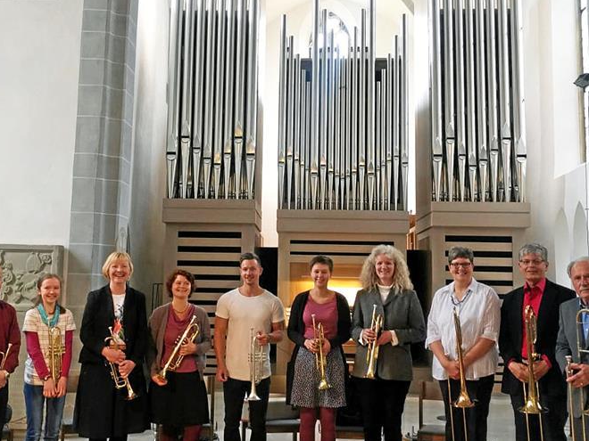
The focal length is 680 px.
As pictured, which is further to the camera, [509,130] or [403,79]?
[403,79]

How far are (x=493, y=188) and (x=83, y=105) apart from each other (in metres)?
5.23

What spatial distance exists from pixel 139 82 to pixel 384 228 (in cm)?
375

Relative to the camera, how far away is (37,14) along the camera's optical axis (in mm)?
6128

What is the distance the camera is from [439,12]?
369 inches

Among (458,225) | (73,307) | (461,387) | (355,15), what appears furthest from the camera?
(355,15)

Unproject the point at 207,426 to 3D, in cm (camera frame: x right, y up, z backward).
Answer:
(-58, -138, -448)

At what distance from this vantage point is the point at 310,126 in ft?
32.7

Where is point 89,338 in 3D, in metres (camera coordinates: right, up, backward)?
(-1.18, -0.68, -3.84)

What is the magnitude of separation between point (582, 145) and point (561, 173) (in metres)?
0.44

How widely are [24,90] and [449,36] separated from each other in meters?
5.60

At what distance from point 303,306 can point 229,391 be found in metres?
0.69

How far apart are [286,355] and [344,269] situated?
5.05ft

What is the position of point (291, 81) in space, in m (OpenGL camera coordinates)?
(-0.06, 2.11, -10.34)

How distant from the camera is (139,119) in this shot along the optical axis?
8225 mm

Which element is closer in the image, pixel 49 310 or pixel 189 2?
pixel 49 310

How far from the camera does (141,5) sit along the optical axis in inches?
326

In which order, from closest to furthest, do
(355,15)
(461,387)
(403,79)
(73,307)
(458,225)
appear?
1. (461,387)
2. (73,307)
3. (458,225)
4. (403,79)
5. (355,15)

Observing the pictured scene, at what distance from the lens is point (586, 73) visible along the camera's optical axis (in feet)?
22.2

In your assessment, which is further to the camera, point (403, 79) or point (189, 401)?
point (403, 79)

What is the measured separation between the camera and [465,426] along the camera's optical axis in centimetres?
377

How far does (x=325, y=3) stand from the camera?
1598 centimetres

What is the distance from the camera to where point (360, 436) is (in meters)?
4.37
